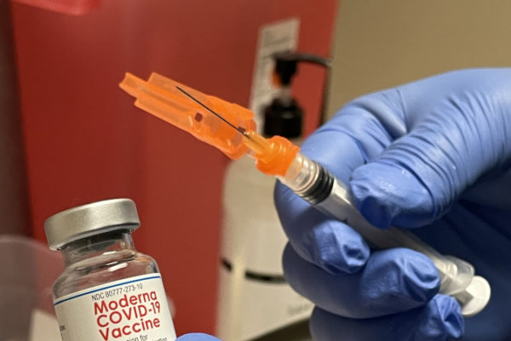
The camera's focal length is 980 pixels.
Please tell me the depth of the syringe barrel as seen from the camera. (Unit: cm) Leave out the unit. 26.8
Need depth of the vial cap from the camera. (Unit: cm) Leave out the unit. 21.9
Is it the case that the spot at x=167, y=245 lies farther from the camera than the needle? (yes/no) yes
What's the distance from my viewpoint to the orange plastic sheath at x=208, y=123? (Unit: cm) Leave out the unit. 23.3
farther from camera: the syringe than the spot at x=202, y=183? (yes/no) no
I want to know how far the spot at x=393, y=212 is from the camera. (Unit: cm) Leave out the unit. 25.4
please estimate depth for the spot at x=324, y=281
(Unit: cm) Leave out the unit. 27.4
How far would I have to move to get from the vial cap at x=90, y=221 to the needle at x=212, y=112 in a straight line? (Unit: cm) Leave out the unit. 3.8
